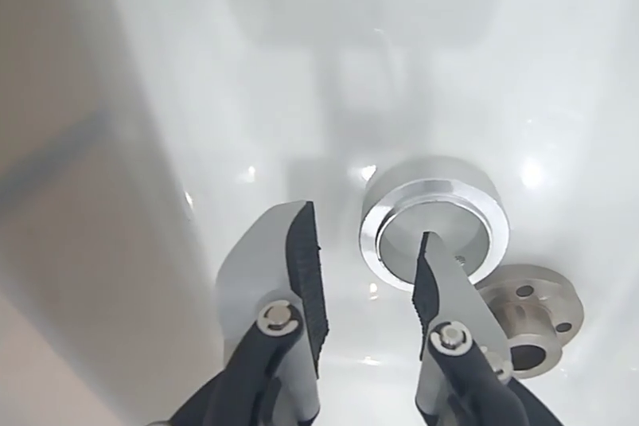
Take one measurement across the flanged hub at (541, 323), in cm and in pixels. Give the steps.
Physical size ~ 4.1 cm
Edge pixels: (515, 264), (558, 362)
Size in pixels = sqrt((558 - 515)**2 + (362 - 264)**2) = 107 px
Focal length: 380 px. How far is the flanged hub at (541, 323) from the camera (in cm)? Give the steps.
Distance from the camera = focal length * physical size / size in pixels = 380 * 4.1 / 107 = 14.6 cm
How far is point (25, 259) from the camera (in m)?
0.081
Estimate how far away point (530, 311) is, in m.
0.140
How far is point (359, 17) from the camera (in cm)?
9.7
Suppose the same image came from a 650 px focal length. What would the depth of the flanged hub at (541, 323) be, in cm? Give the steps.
Distance from the camera = focal length * physical size / size in pixels = 650 * 4.1 / 107 = 24.9 cm
